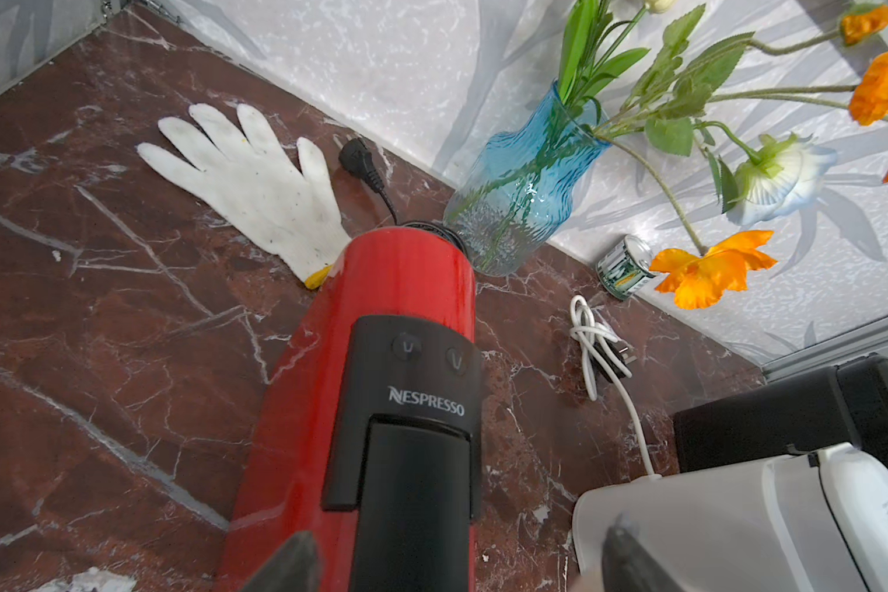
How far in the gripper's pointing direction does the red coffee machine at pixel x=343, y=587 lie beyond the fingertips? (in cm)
1.1 centimetres.

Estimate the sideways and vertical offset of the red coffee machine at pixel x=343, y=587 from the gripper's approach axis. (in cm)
Move the gripper 3.6 centimetres left and 3.3 centimetres down.

